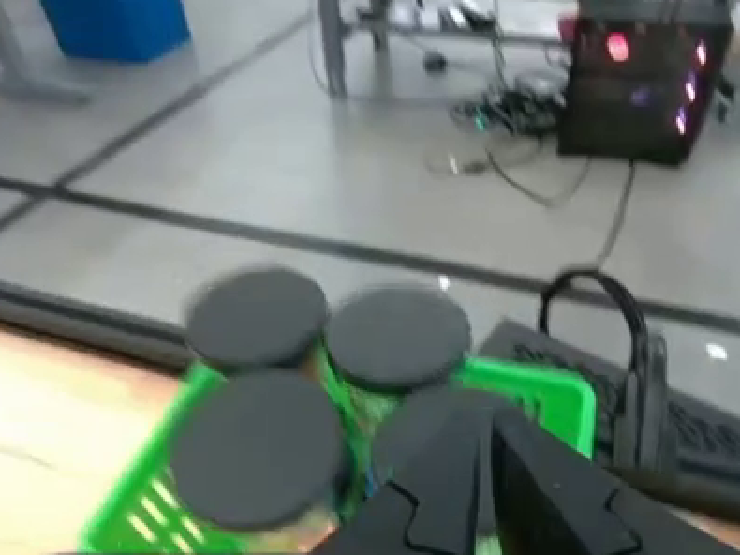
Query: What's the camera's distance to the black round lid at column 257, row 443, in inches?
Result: 6.4in.
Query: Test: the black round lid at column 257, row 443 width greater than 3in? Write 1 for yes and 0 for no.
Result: 0
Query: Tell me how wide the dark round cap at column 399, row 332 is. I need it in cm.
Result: 4.6cm.
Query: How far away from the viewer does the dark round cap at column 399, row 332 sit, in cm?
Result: 19.6cm.
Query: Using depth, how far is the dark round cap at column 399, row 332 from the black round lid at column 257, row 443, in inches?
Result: 2.3in.
